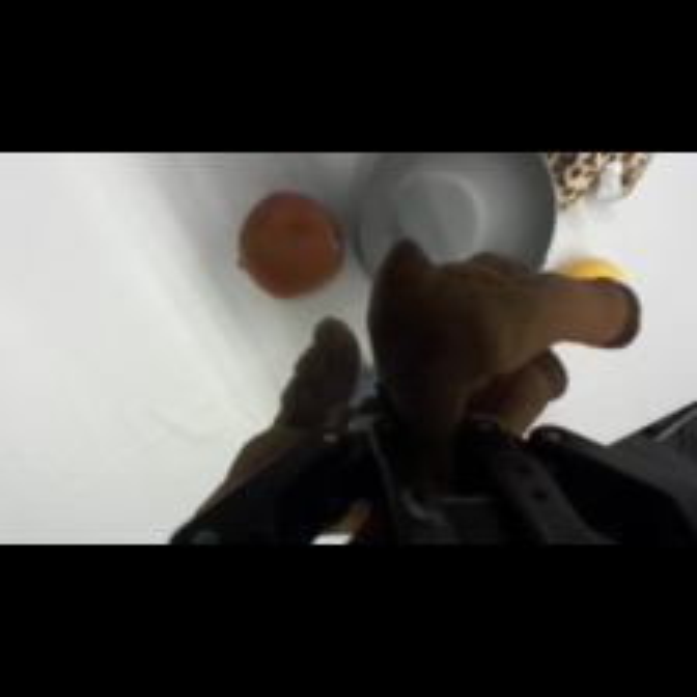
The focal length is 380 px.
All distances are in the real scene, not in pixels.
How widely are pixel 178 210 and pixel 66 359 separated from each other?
193mm

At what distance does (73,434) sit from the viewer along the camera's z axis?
40.7cm

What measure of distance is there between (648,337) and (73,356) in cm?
62.8

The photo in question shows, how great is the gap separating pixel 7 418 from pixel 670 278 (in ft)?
2.393

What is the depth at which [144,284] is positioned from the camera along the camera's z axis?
372 mm

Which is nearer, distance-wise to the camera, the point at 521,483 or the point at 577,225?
the point at 521,483

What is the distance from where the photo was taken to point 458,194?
36.5 cm

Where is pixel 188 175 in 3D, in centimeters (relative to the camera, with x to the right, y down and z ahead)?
(-15.0, -16.5, 34.9)

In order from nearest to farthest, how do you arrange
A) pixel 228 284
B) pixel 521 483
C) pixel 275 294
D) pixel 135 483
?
pixel 521 483 < pixel 275 294 < pixel 228 284 < pixel 135 483

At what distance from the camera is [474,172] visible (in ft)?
1.149

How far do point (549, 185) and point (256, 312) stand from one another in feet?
0.948

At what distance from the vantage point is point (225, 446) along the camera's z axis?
426 mm

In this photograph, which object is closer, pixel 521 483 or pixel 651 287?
pixel 521 483

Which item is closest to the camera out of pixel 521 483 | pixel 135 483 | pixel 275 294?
pixel 521 483

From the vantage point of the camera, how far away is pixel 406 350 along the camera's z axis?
4.84 inches

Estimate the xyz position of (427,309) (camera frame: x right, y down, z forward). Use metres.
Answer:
(0.025, -0.014, 0.120)

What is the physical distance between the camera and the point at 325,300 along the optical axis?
39.1 cm

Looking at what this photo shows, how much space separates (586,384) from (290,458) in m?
0.450

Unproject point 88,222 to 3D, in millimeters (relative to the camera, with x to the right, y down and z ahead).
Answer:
(-245, -123, 353)

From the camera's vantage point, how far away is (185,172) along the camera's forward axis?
0.348m

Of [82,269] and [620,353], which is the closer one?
[82,269]

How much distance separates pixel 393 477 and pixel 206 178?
1.167ft

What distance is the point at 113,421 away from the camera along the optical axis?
1.336 ft
